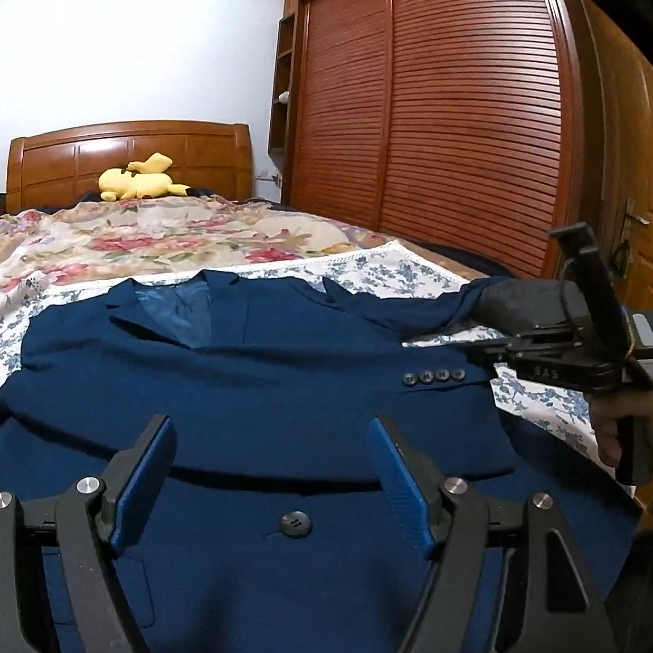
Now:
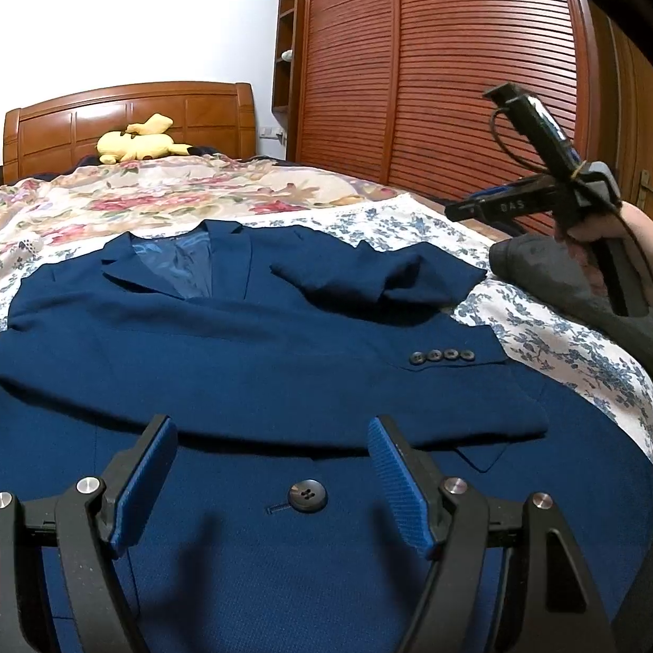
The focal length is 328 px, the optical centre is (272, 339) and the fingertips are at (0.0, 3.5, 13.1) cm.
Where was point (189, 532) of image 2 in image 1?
[196, 555]
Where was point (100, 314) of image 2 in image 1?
[109, 359]
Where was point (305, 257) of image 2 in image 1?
[298, 311]
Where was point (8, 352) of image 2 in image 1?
[23, 390]
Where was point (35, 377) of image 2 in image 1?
[51, 415]
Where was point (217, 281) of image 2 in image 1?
[217, 332]
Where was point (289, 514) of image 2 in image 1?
[280, 539]
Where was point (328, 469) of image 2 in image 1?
[313, 503]
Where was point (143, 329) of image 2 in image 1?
[149, 374]
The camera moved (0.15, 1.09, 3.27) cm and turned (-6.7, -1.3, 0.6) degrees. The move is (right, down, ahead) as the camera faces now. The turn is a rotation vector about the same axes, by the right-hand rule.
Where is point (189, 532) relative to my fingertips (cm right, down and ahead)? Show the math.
In image 1: (196, 555)
Lens distortion: too large to triangulate
Depth by eye ≈ 12.6 cm
Right of the camera ≈ -3.8 cm
Down from the camera ≈ 8.7 cm
From the fingertips = (right, down, depth) - fingertips = (-3.8, 8.7, 12.6) - (0.0, 3.5, 13.1) = (-3.8, 5.2, -0.5) cm
Would closing now pinch that exact spot? no
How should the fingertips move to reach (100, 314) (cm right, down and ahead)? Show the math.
In image 1: (109, 359)
Lens distortion: too large to triangulate
Depth by eye ≈ 26.9 cm
Right of the camera ≈ -15.7 cm
Down from the camera ≈ -2.3 cm
From the fingertips = (right, down, depth) - fingertips = (-15.7, -2.3, 26.9) - (0.0, 3.5, 13.1) = (-15.7, -5.8, 13.8) cm
Would closing now pinch that exact spot? no
